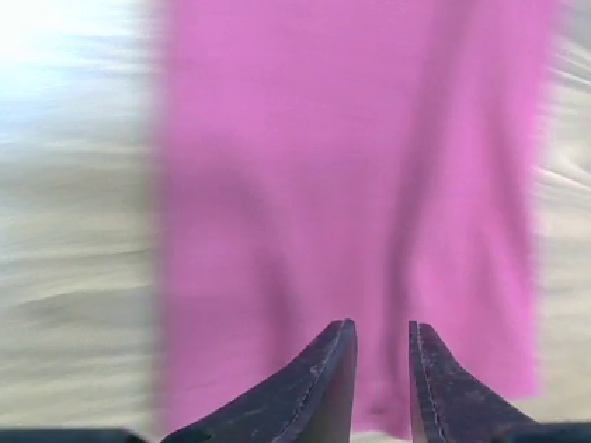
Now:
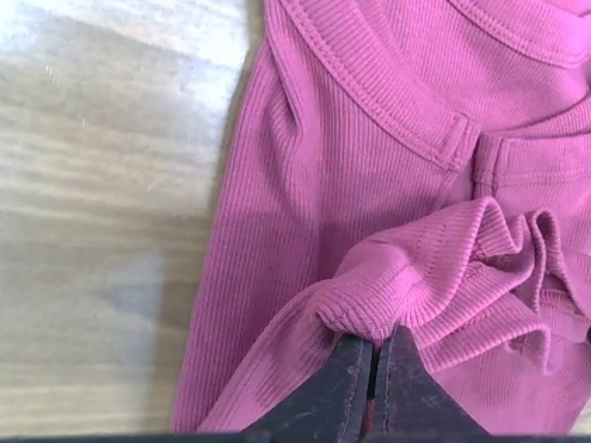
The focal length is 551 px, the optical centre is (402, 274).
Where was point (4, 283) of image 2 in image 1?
out of view
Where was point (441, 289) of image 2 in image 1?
moved
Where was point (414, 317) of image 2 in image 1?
moved
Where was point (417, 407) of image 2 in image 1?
on the gripper
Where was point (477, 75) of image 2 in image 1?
out of view
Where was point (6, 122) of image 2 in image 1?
out of view
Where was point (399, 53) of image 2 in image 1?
out of view
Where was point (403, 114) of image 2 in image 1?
out of view
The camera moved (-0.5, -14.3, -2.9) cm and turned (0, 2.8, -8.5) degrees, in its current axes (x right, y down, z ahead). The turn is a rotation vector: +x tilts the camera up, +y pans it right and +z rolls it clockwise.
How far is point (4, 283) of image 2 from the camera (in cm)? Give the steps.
In image 1: out of view, so can't triangulate
Depth ≈ 15.9 cm
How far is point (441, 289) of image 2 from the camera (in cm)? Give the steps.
In image 1: it moved, so can't triangulate
Depth ≈ 15.4 cm
